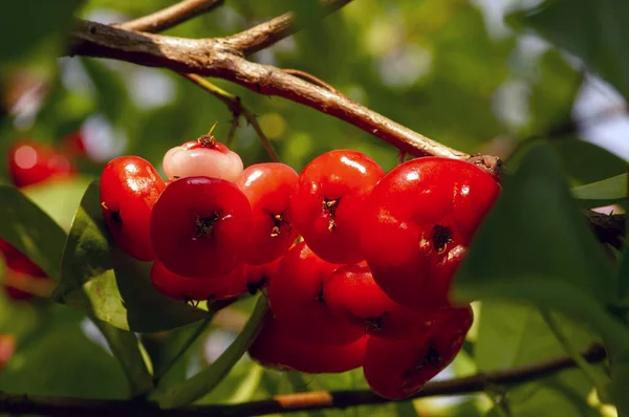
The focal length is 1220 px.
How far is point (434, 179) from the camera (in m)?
0.368
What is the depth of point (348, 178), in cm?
39.8
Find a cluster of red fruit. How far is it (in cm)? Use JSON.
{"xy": [333, 260], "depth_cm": 40.4}
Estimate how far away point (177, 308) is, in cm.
45.2
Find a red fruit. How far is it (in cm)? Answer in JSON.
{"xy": [424, 226], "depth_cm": 36.6}
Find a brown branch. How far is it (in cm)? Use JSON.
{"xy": [247, 78], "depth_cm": 41.9}
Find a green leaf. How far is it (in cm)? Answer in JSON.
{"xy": [113, 279], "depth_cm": 44.2}
